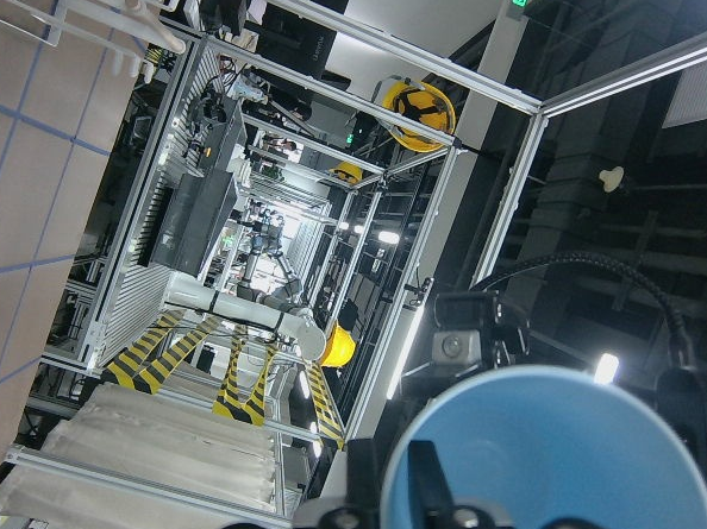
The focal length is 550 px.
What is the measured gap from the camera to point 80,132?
3.295 ft

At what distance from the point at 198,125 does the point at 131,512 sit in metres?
1.556

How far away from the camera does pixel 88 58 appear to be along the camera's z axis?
0.928 meters

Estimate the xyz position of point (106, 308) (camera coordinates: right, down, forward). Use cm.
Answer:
(-80.2, 14.3, 178.3)

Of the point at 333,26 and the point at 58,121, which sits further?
the point at 333,26

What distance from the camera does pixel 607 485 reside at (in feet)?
0.558

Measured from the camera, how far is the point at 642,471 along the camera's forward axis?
0.517 feet

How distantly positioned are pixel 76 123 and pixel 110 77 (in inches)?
5.39

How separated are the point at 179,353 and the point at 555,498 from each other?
2.355 meters

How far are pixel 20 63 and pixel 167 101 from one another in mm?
1035

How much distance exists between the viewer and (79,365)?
1781 millimetres

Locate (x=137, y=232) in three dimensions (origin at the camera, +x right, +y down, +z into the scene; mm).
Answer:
(-709, -106, 1808)

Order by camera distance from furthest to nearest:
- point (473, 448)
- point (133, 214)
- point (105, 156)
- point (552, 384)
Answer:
point (133, 214) → point (105, 156) → point (473, 448) → point (552, 384)

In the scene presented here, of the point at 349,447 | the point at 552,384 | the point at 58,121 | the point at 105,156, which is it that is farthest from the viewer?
the point at 105,156

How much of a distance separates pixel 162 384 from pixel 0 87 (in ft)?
4.742

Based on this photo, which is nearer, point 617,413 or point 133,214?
point 617,413

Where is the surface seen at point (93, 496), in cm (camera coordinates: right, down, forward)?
(-104.2, 93.0, 218.2)

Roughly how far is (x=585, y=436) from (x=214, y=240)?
205.0 centimetres

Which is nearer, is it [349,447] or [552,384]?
[349,447]

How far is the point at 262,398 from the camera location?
2291 mm

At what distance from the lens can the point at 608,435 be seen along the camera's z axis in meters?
0.166

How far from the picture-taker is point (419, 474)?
0.442ft

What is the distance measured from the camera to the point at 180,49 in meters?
0.759
